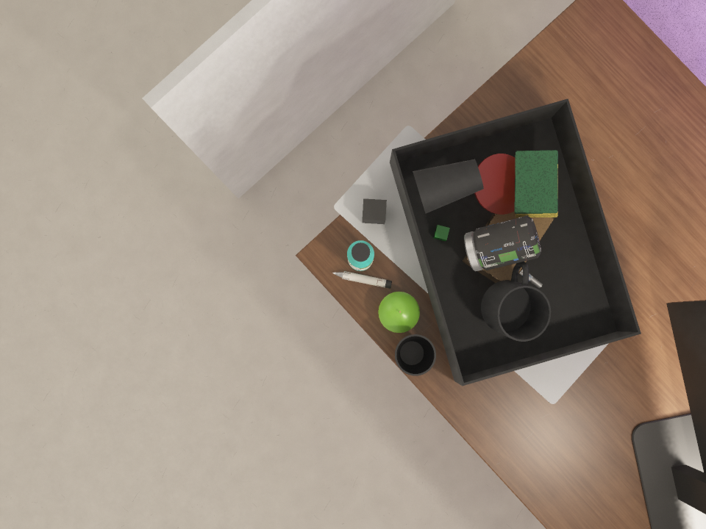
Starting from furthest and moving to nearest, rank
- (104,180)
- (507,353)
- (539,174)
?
(104,180)
(507,353)
(539,174)

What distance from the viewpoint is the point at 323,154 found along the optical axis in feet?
7.752

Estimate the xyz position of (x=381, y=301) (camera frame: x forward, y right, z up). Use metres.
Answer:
(1.543, 0.048, -0.063)

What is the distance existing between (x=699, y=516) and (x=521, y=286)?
525 millimetres

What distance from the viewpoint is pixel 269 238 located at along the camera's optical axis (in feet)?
7.708

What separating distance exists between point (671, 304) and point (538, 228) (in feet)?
0.809

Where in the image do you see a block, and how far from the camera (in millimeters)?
[373, 211], 1535 millimeters

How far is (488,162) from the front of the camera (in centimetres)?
149.8

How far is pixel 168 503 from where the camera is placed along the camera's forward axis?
2307 mm

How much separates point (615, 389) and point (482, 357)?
0.239m

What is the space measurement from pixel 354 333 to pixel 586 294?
2.846ft

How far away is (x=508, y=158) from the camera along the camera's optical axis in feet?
4.951

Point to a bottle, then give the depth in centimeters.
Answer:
[360,255], 144.2 centimeters

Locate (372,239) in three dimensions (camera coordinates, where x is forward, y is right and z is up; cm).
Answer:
(158.5, 3.4, 4.3)

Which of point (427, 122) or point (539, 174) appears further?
point (427, 122)

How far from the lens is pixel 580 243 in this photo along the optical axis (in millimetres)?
1580

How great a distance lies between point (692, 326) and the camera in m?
1.393

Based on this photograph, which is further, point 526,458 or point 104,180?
point 104,180

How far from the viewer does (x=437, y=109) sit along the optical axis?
2.369 metres
